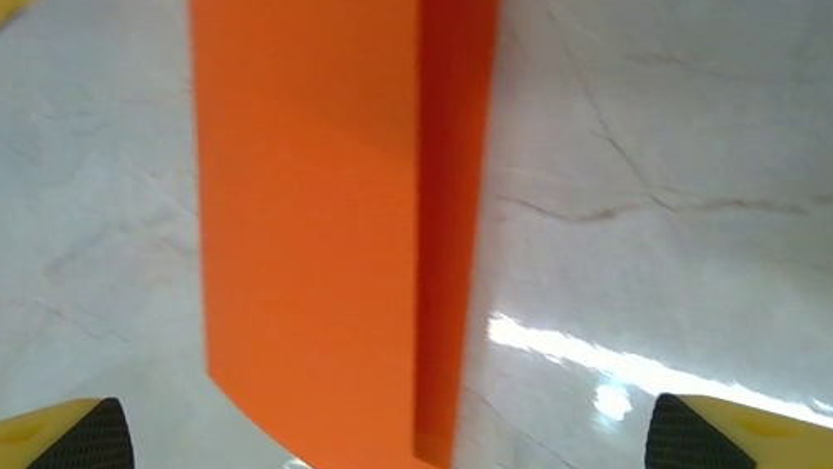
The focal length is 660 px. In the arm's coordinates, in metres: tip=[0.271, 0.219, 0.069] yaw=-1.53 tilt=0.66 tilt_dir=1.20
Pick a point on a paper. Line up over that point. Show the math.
Paper: at (311, 115)
Where the gripper would land: (551, 295)
Gap right in the image ~ -0.067 m
Gap up in the image ~ 0.035 m
Image right, in the arm's axes = (cos(yaw), sin(yaw)) = (cos(-1.53), sin(-1.53)) = (0.041, -0.999)
Image up, in the arm's axes = (-sin(yaw), cos(yaw)) = (0.999, 0.041)
Move = gap right * image right + gap up * image up = -0.067 * (0.041, -0.999) + 0.035 * (0.999, 0.041) = (0.032, 0.068) m
Goal = tip + move = (0.271, 0.219) + (0.032, 0.068) = (0.303, 0.287) m
Distance to move = sqrt(0.032**2 + 0.068**2) = 0.075 m
Lined up before the move (within 0.02 m)? 0.075 >= 0.02, so no
